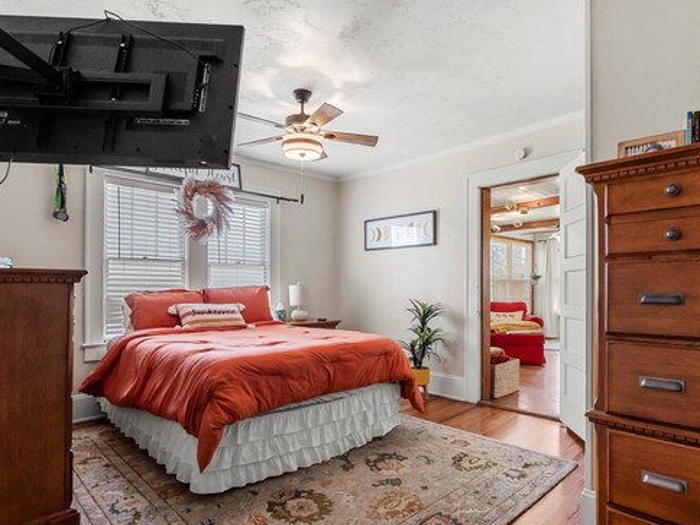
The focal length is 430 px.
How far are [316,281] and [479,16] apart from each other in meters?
3.81

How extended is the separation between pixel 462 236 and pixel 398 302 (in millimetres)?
1151

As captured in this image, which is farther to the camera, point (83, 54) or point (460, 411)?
point (460, 411)

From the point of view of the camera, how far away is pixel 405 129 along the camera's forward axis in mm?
3998

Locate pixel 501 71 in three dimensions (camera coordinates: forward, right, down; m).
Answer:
(2.89, 1.03, -1.29)

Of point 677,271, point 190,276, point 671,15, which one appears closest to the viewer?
point 677,271

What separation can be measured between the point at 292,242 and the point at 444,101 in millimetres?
2678

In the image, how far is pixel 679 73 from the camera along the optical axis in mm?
1735

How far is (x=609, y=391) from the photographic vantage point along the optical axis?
4.29 ft

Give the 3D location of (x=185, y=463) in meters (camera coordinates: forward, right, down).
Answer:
(2.39, -0.90, 1.11)

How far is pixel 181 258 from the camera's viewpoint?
14.7ft

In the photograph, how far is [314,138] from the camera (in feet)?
9.95

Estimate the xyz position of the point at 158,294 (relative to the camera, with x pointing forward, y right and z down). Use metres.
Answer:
(3.93, -1.70, 0.29)

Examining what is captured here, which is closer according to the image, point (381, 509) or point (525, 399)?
point (381, 509)

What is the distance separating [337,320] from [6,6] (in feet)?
12.8

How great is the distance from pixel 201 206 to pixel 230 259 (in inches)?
27.8

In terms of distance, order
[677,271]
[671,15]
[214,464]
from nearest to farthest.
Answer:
1. [677,271]
2. [671,15]
3. [214,464]

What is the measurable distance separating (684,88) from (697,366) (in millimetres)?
1232

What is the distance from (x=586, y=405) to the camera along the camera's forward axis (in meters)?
2.03

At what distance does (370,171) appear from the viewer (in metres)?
5.41

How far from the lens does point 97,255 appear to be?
3984mm

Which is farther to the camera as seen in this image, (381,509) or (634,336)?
(381,509)

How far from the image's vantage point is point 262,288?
4.52 m
